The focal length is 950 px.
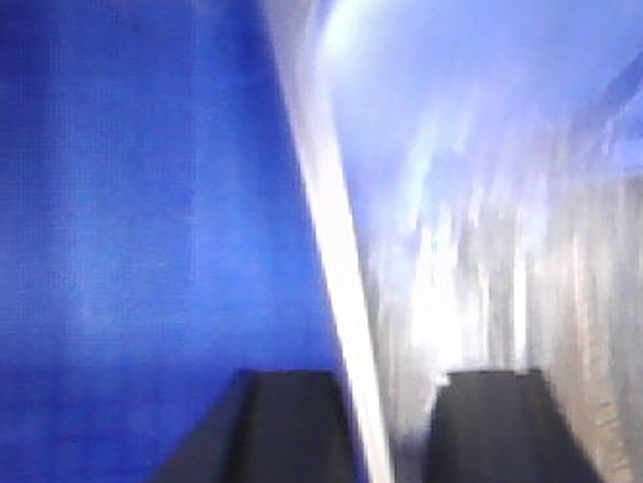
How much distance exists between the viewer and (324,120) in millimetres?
143

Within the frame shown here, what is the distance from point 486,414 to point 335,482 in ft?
0.058

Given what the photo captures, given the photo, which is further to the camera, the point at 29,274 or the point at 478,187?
the point at 29,274

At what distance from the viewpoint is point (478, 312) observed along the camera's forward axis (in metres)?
0.229

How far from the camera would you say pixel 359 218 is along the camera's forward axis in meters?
0.234

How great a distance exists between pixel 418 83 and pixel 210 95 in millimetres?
510

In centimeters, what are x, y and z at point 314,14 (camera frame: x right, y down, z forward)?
(-0.1, -4.2, 17.3)

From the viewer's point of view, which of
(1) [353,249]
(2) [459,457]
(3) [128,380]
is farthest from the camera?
(3) [128,380]

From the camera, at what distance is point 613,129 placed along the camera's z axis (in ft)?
0.989

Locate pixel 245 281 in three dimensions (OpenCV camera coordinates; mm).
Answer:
(-53, 28, 675)

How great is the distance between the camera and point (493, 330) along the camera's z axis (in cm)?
22.7

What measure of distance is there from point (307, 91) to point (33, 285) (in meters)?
0.533

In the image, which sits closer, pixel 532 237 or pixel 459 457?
pixel 459 457

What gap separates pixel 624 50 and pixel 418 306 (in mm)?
110

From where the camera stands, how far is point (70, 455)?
0.610 meters

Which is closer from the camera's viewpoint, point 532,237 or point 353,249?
point 353,249

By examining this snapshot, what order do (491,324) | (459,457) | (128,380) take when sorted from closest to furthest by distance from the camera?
(459,457) < (491,324) < (128,380)

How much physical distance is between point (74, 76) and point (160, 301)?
18.0cm

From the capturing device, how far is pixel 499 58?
0.235m

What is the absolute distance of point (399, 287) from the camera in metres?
0.226

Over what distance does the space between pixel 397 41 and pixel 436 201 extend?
51 mm

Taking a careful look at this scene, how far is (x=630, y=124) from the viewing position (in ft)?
1.004

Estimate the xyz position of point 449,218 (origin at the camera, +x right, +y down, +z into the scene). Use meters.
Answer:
(0.032, -0.006, 0.241)
